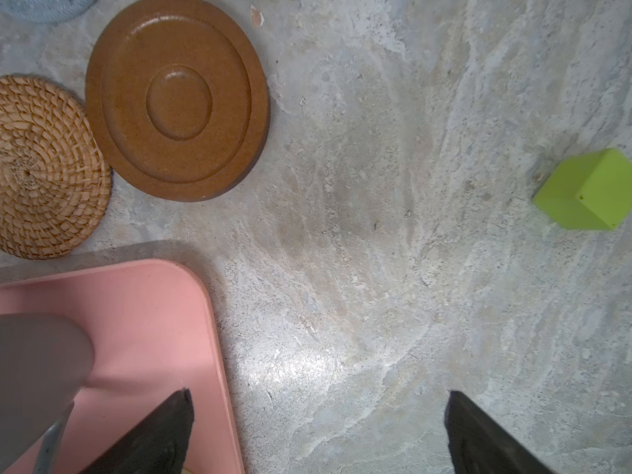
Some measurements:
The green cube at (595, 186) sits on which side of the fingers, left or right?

right

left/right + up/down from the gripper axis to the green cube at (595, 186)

0.149 m right and 0.053 m up

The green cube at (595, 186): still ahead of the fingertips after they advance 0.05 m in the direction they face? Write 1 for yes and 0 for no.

1

